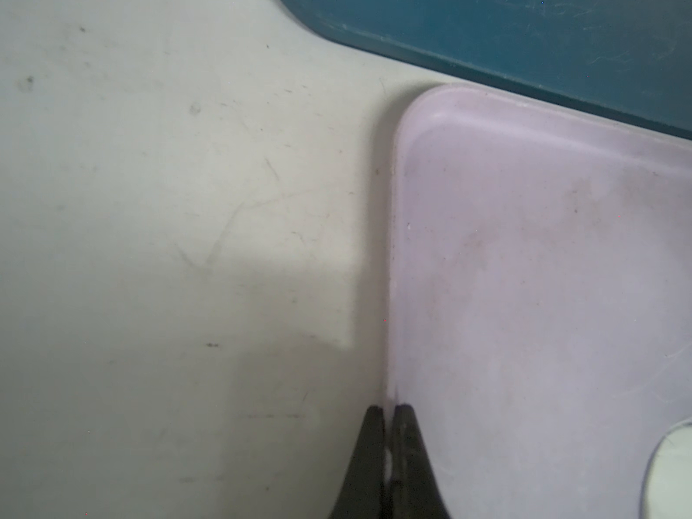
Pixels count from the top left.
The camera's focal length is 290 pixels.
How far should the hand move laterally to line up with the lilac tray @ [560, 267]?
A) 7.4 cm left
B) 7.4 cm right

B

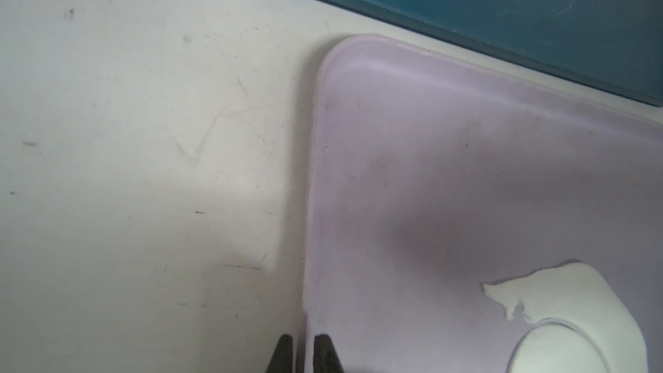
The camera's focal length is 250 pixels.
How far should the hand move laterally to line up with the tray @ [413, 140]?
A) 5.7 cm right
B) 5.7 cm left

A

